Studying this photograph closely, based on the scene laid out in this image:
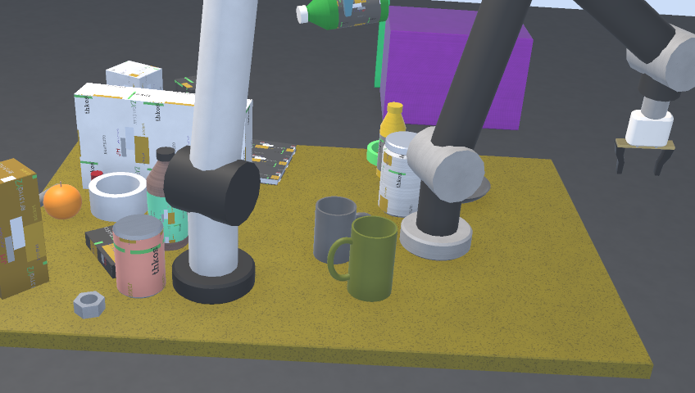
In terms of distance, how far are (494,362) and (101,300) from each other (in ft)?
1.904

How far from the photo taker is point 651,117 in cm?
149.1

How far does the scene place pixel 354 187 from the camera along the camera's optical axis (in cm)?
166.3

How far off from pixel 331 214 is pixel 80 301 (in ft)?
1.412

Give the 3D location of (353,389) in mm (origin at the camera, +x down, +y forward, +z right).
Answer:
(513, 2254, 16)

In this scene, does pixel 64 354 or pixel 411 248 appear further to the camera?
pixel 64 354

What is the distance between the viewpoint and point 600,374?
1233 mm

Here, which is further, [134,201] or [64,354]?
[64,354]

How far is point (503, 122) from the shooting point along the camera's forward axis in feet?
12.810

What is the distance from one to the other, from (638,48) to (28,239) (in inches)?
39.63

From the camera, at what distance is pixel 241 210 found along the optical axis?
1.250 m

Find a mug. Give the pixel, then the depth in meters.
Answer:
(333, 227), 1.376 meters

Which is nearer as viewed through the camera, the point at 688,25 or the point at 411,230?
the point at 411,230

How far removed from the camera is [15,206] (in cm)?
122.4

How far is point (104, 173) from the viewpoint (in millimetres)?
1570

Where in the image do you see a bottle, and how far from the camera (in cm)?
[336, 16], 147.2 cm

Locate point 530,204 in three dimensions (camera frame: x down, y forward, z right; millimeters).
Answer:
(15, 1647, 356)

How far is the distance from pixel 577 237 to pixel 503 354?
40.3 cm

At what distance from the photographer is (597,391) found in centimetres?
230.6
